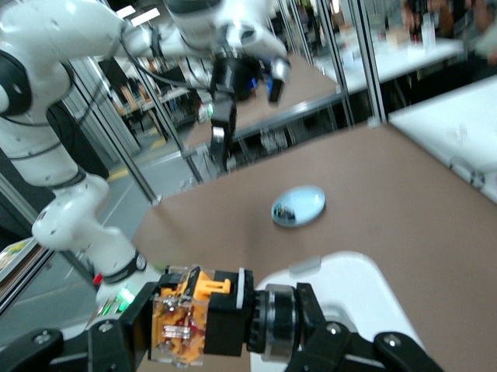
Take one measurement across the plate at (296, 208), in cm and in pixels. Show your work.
Actual size ≈ 17.9 cm
Edge pixels: (272, 215), (324, 197)
Size in pixels = √((324 − 272)² + (215 − 197)²) = 55 px
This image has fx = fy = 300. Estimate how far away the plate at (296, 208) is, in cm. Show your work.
Depth = focal length × actual size ÷ size in pixels = 300 × 17.9 ÷ 55 = 97.6 cm
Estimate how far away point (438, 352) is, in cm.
50.5
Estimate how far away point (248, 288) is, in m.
0.136
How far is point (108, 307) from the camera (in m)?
0.796
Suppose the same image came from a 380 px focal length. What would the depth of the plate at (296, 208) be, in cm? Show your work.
Depth = focal length × actual size ÷ size in pixels = 380 × 17.9 ÷ 55 = 123.7 cm
